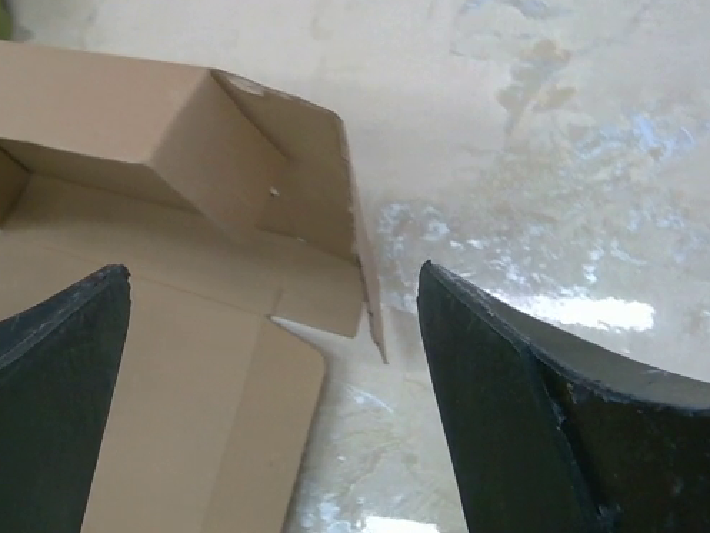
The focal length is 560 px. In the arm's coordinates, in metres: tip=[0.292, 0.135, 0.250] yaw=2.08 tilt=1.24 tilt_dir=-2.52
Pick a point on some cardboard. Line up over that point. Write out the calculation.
Cardboard: at (193, 176)
Going straight down, the gripper lands at: (387, 353)
Gap right in the picture ≈ -0.052 m
Gap up in the picture ≈ 0.057 m
Picture right, in the arm's axes = (cos(yaw), sin(yaw)) = (cos(2.08), sin(2.08)) = (-0.487, 0.873)
Picture up, in the arm's axes = (-sin(yaw), cos(yaw)) = (-0.873, -0.487)
Move = gap right * picture right + gap up * picture up = -0.052 * (-0.487, 0.873) + 0.057 * (-0.873, -0.487) = (-0.024, -0.073) m
Goal = tip + move = (0.292, 0.135) + (-0.024, -0.073) = (0.268, 0.062) m
Distance to move = sqrt((-0.024)^2 + (-0.073)^2) = 0.077 m
Lined up to begin with (within 0.02 m)? 0.077 >= 0.02, so no
